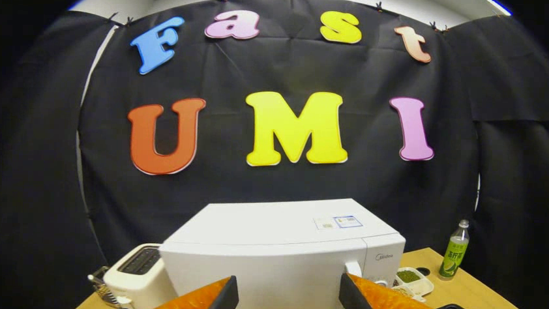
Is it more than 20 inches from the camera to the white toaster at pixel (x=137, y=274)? No
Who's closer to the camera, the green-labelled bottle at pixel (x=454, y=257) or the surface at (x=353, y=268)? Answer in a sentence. It's the surface at (x=353, y=268).
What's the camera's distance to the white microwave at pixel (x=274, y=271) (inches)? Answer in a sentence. It's roughly 10.2 inches from the lens.
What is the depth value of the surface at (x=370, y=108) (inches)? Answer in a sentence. The depth is 28.4 inches.
